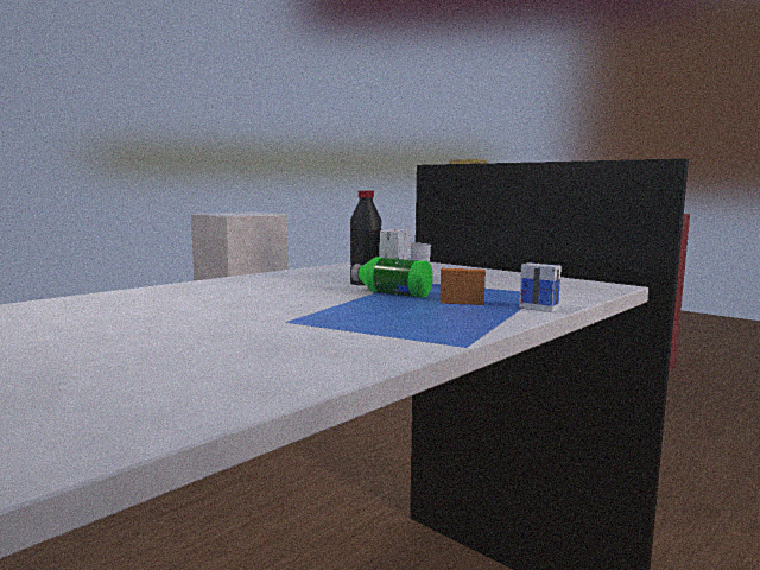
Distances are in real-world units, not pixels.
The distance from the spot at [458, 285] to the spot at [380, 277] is 6in.
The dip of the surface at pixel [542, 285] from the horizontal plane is 90 degrees.
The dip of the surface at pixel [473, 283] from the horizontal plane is 90 degrees.
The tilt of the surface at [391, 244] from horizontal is 90 degrees.
